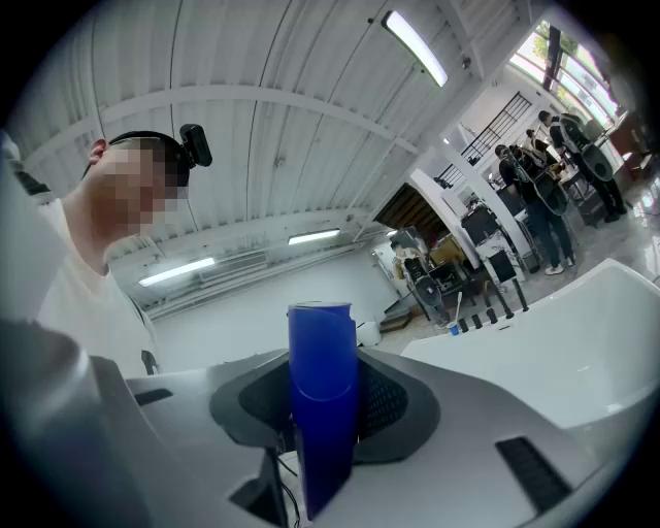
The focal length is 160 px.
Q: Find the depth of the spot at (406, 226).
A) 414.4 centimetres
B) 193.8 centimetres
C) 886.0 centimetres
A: A)
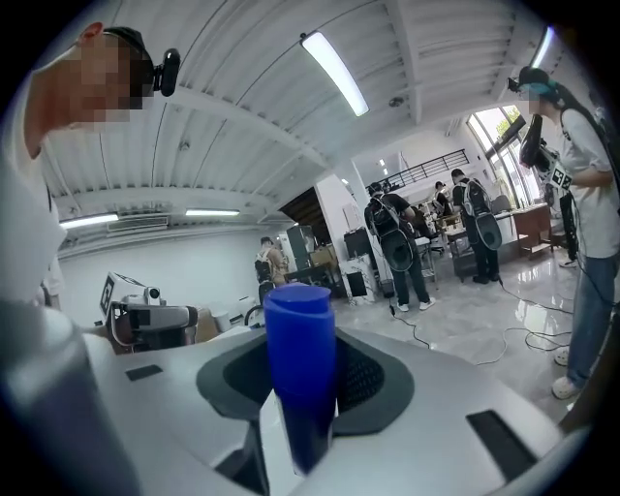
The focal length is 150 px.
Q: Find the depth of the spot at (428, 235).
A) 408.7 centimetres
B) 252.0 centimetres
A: B)
